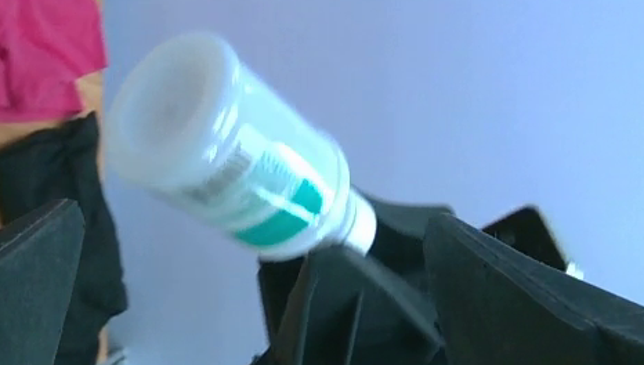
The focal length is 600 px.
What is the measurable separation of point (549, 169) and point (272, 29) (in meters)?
0.45

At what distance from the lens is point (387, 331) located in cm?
24.0

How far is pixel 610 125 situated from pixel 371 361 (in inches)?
29.72

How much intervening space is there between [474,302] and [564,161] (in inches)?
32.84

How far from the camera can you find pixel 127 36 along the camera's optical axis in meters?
0.92

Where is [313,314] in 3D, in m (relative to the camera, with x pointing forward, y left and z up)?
(0.216, 0.004, -0.046)

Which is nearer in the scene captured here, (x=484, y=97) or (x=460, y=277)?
(x=460, y=277)

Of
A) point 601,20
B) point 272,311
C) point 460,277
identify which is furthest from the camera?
point 601,20

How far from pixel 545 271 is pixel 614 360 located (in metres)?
0.03

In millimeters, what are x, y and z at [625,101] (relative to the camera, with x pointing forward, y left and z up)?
(883, -422, 115)

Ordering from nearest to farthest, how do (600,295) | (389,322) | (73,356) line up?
(600,295)
(389,322)
(73,356)

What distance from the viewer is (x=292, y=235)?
0.17 metres

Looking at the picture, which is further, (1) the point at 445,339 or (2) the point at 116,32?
(2) the point at 116,32

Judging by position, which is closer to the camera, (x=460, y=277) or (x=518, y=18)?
(x=460, y=277)

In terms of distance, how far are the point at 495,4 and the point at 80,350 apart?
74.1 cm

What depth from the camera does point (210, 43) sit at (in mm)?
145

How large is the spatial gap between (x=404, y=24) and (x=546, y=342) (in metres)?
0.85

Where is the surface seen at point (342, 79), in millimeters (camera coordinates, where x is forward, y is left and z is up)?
(901, -28, 156)

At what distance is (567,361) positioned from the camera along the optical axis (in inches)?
3.32

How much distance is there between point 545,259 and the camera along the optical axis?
1.014 ft

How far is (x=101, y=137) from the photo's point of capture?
0.82m

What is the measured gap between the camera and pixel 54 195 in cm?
65.8

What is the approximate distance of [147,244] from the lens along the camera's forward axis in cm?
91.7
